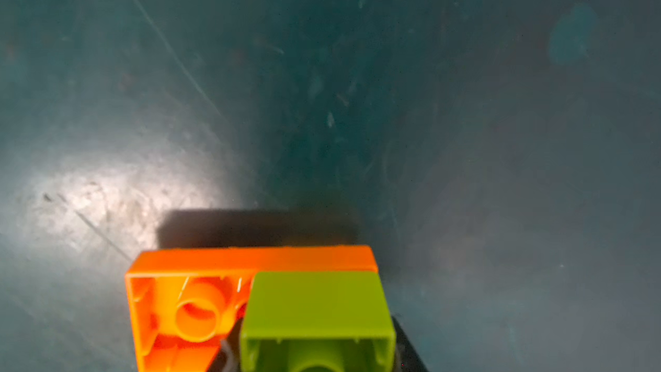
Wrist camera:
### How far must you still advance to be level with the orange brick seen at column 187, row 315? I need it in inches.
0.2 in.

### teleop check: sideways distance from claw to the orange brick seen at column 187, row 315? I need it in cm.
3.5 cm to the left.

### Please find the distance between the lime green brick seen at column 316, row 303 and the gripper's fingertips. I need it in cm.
2.1 cm.

